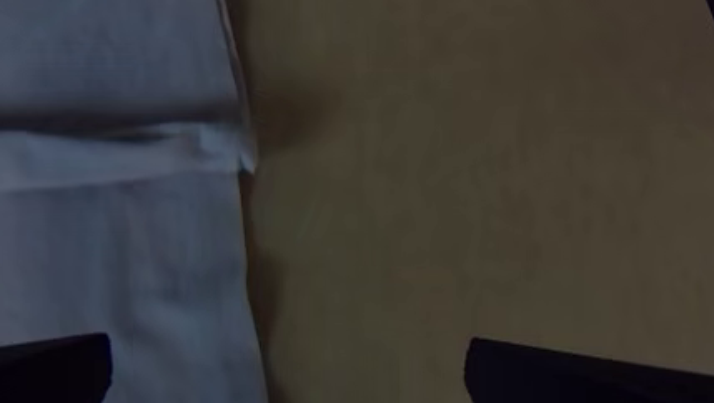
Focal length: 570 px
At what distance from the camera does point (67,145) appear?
about 23.2 centimeters
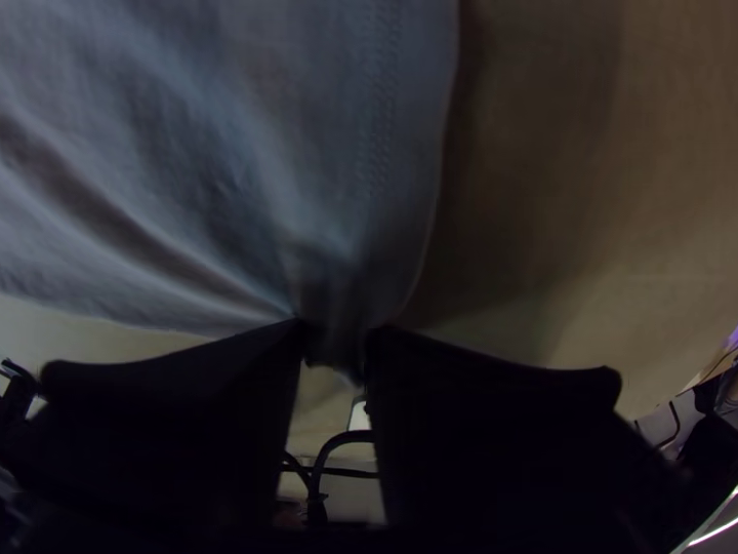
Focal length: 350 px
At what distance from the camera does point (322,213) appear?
about 7.9 centimeters
